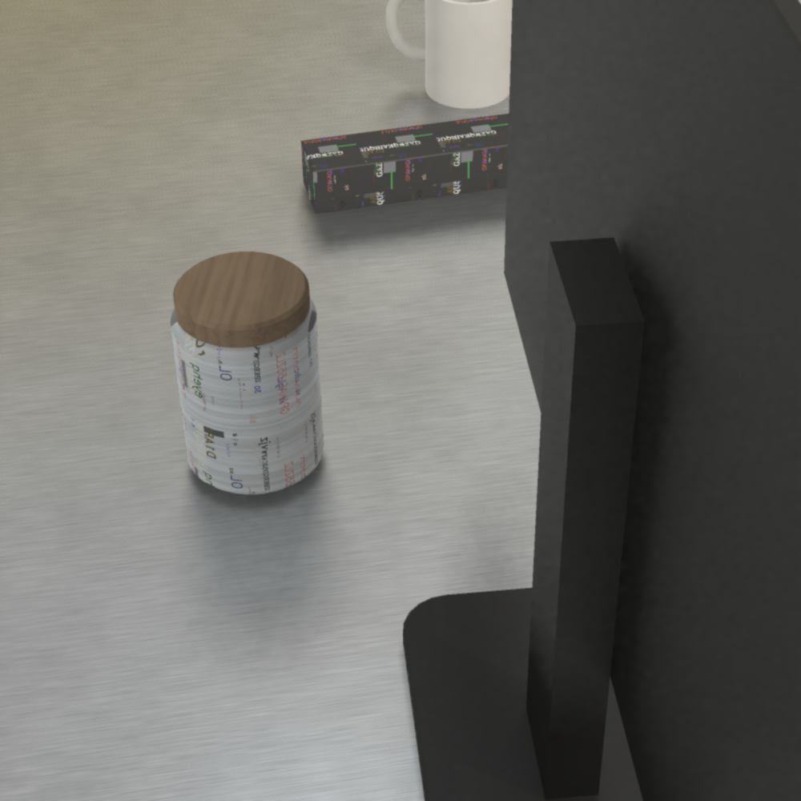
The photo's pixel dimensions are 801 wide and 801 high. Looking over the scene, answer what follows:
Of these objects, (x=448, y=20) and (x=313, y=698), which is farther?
(x=448, y=20)

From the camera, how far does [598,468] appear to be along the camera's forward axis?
63.6 centimetres

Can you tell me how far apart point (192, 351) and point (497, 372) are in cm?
22.4

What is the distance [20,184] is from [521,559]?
1.718 feet

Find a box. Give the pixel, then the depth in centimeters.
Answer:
[406,163], 116.4 centimeters

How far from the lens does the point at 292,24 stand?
4.613 ft

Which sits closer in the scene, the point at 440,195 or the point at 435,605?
the point at 435,605

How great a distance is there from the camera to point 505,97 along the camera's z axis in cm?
129.8

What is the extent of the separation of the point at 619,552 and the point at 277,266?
31.8 centimetres

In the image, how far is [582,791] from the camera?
0.760m

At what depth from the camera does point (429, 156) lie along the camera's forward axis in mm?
1165

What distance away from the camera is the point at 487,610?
0.855 m

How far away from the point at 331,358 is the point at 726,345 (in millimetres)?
567

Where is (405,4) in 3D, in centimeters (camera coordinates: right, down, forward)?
(0.5, -34.3, 143.3)

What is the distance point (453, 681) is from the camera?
32.21 inches

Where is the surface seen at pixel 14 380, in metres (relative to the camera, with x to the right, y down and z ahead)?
(-0.240, -0.013, 1.028)

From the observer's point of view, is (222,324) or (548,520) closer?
(548,520)

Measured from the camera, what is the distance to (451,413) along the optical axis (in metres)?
0.996
